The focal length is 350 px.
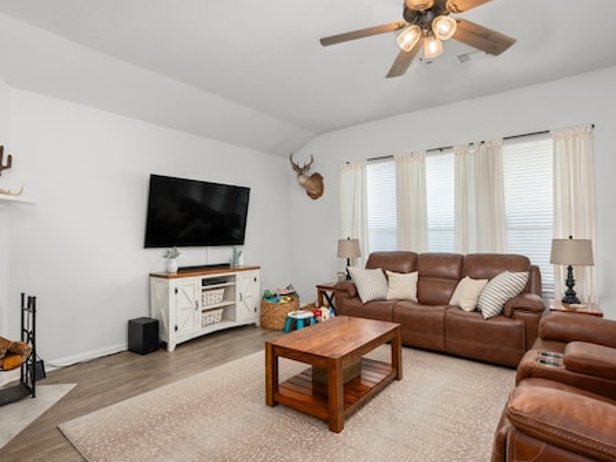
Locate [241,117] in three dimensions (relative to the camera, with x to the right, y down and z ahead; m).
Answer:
(-0.88, -1.48, 4.55)

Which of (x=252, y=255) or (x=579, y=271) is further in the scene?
(x=252, y=255)

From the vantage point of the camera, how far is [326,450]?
203cm

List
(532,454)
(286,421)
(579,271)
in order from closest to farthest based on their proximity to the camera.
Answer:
(532,454)
(286,421)
(579,271)

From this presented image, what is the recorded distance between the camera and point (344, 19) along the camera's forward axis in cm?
261

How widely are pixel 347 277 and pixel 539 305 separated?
2233mm

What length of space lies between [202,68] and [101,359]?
3030 millimetres

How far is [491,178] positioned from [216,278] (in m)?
3.54

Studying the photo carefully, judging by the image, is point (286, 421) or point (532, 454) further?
point (286, 421)

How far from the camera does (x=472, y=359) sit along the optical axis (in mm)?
3459

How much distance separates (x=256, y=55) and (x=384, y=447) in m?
3.14

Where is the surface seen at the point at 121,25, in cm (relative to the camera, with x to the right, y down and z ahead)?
(-141, -155, 260)

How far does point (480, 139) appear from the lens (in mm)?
4278

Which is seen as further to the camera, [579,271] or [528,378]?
[579,271]

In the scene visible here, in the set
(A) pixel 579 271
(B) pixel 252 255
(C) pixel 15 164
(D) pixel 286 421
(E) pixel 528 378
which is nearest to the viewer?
(E) pixel 528 378

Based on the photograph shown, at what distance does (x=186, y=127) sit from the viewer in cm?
434

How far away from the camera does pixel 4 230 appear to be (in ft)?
9.68

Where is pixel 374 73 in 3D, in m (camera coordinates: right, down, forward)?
(0.66, -1.59, 3.55)

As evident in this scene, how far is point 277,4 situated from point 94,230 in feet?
9.08

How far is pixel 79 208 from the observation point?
3440mm

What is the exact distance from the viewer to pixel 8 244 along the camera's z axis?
2.99 meters

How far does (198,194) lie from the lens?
4.44 meters

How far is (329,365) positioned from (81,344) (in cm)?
267
